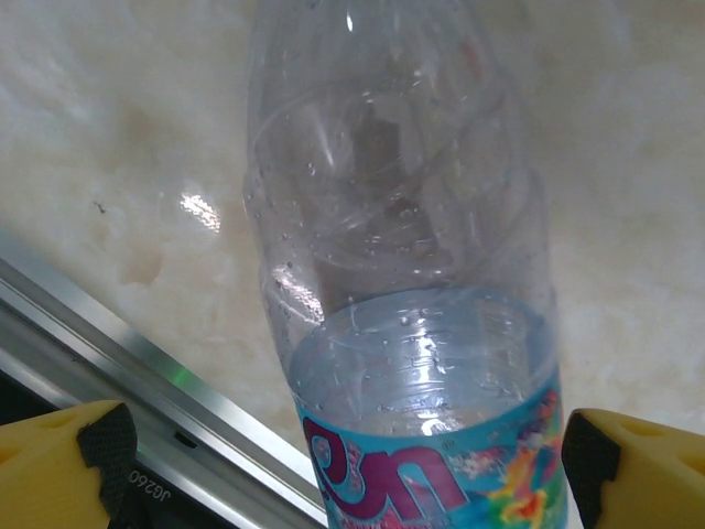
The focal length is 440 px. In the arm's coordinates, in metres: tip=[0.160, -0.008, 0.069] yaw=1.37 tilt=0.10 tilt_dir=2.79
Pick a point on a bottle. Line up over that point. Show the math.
Bottle: pixel (394, 195)
Spot straight below the gripper: (348, 426)
Offset right in the picture ≈ 0.015 m
Offset up in the picture ≈ 0.040 m
Picture right, in the arm's axes = (cos(yaw), sin(yaw)) = (cos(1.37), sin(1.37)) = (0.199, 0.980)
Picture up, in the arm's axes = (-sin(yaw), cos(yaw)) = (-0.980, 0.199)
Move = offset right × picture right + offset up × picture up = 0.015 × (0.199, 0.980) + 0.040 × (-0.980, 0.199) = (-0.036, 0.023) m
Target = tip + move = (0.160, -0.008) + (-0.036, 0.023) = (0.124, 0.015) m
Distance to move = √((-0.036)² + 0.023²) = 0.043 m
Lined up before moving (within 0.02 m)? 0.043 ≥ 0.02, so no
